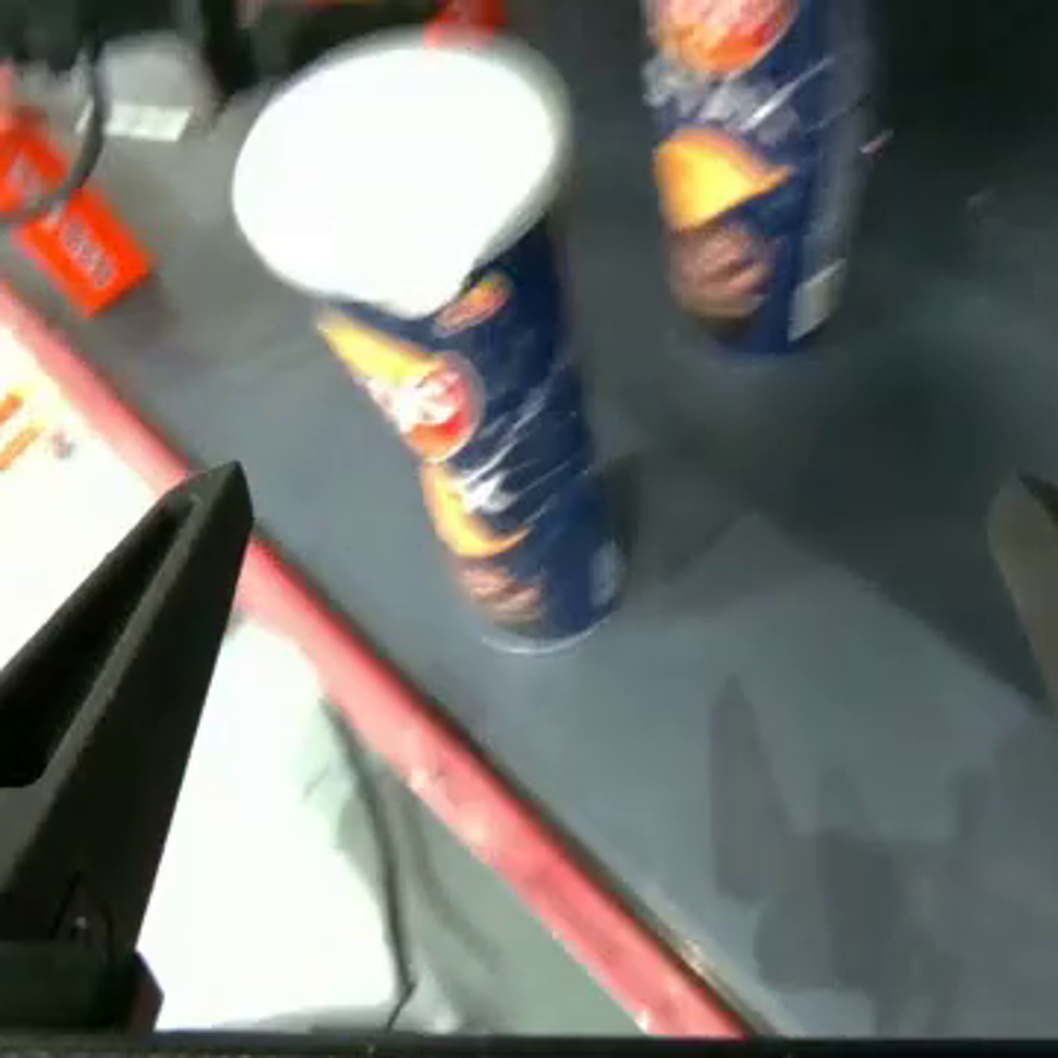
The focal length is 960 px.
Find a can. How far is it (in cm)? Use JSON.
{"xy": [756, 74], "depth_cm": 31.0}
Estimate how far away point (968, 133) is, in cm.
38.3
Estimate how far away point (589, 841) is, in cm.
33.8
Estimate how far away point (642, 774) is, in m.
0.347
